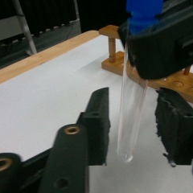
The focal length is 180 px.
### Check whether the distance from the camera to pixel (65, 148) is below 4.4 cm.
[1] Yes
[2] No
[2]

### From where the camera sits, does pixel (34, 146) lie nearer than pixel (147, 22)?
[1] Yes
[2] No
[2]

### How far does pixel (35, 14) sit from pixel (70, 52)?
[1] 98.4 cm
[2] 196.5 cm
[2]

### Next: depth of pixel (35, 14) minus depth of pixel (159, 17).
[1] 101.2 cm
[2] 820.2 cm
[3] 203.3 cm
[4] 408.3 cm
[3]

